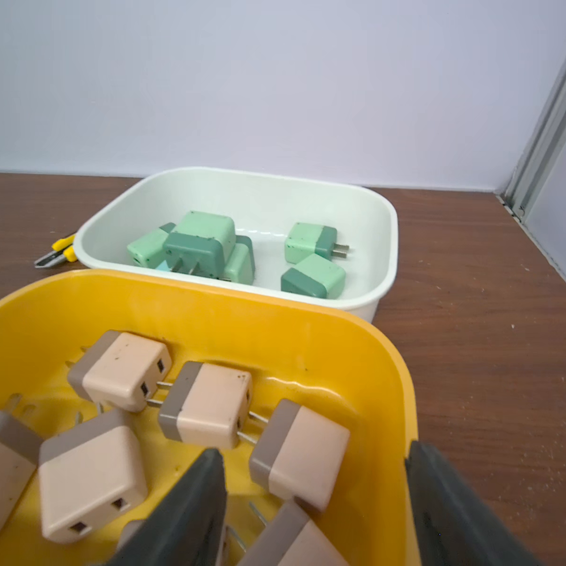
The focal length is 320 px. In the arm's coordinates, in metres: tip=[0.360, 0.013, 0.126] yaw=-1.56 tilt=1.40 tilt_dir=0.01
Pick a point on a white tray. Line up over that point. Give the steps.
White tray: at (264, 201)
Going straight down, the gripper lands at: (305, 558)
Gap right in the image ≈ -0.046 m
Gap up in the image ≈ 0.273 m
Image right, in the arm's axes = (cos(yaw), sin(yaw)) = (cos(-1.56), sin(-1.56)) = (0.011, -1.000)
Image up, in the arm's axes = (-sin(yaw), cos(yaw)) = (1.000, 0.011)
Move = gap right * image right + gap up * image up = -0.046 * (0.011, -1.000) + 0.273 * (1.000, 0.011) = (0.272, 0.049) m
Goal = tip + move = (0.360, 0.013) + (0.272, 0.049) = (0.632, 0.062) m
Length of the move = sqrt(0.272^2 + 0.049^2) = 0.276 m
Already lined up (within 0.02 m)? 0.276 >= 0.02, so no
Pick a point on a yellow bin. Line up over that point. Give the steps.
Yellow bin: at (318, 358)
Going straight down, the gripper lands at: (305, 558)
Gap right in the image ≈ 0.007 m
Gap up in the image ≈ 0.096 m
Image right, in the arm's axes = (cos(yaw), sin(yaw)) = (cos(-1.56), sin(-1.56)) = (0.011, -1.000)
Image up, in the arm's axes = (-sin(yaw), cos(yaw)) = (1.000, 0.011)
Move = gap right * image right + gap up * image up = 0.007 * (0.011, -1.000) + 0.096 * (1.000, 0.011) = (0.096, -0.006) m
Goal = tip + move = (0.360, 0.013) + (0.096, -0.006) = (0.456, 0.007) m
Length of the move = sqrt(0.096^2 + (-0.006)^2) = 0.096 m
Already lined up (within 0.02 m)? 0.096 >= 0.02, so no
